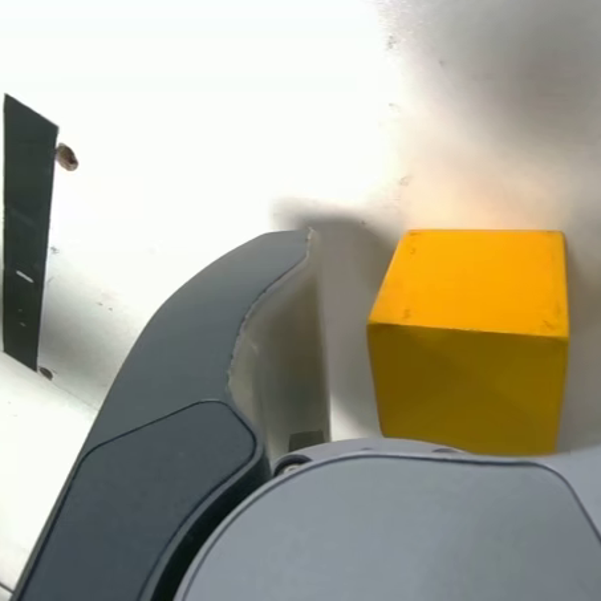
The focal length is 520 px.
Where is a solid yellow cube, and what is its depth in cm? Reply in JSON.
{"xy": [467, 328], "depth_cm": 10.4}
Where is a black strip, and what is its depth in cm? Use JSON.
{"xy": [28, 133], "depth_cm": 16.7}
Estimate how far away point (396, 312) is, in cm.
11.2
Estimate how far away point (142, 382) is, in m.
0.081
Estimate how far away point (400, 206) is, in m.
0.137
